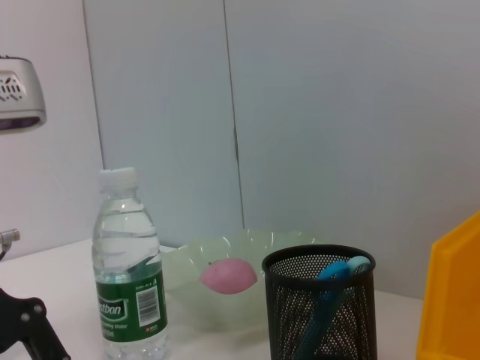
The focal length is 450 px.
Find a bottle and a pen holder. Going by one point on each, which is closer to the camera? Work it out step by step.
Bottle: pixel (125, 247), depth ≈ 39.7 cm
Pen holder: pixel (320, 319), depth ≈ 30.5 cm
Depths: 30.5 < 39.7
Closer: pen holder
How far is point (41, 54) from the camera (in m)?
0.819
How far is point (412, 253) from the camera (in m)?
0.502
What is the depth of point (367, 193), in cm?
52.6
